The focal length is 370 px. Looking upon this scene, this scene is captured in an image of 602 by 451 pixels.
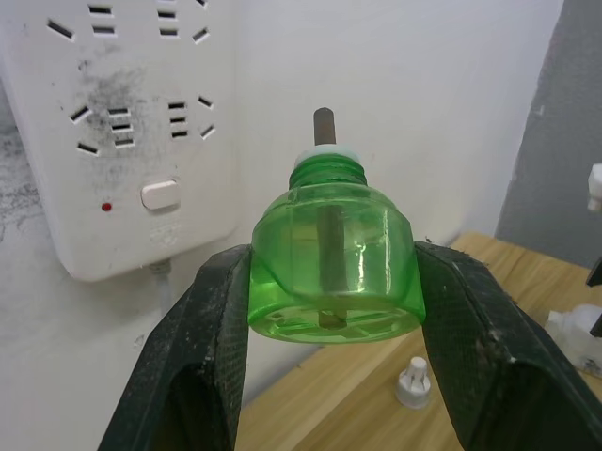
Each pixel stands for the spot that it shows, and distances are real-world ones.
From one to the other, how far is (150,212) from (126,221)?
12 mm

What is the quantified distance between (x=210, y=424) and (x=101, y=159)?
131 millimetres

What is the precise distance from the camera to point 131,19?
14.4 cm

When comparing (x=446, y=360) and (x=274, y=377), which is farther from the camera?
(x=274, y=377)

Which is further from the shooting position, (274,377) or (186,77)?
(274,377)

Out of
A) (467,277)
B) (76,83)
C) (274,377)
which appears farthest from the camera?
(274,377)

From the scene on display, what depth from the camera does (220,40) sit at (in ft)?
0.565

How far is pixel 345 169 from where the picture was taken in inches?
4.11

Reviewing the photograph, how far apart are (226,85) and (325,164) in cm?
10.3

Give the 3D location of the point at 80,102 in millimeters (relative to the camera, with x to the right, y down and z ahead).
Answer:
(-85, -46, 142)

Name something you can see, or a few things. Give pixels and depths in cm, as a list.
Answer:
- green liquid bottle (329, 272): 8.2 cm

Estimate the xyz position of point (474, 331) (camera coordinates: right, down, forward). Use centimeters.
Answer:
(3.0, 1.9, 6.4)

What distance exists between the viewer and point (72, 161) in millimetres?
148

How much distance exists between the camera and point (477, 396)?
6.3cm

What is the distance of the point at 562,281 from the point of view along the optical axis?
1.541 ft

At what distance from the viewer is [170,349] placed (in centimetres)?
6.1

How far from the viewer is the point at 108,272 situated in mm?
175

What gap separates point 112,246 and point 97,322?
0.191 feet
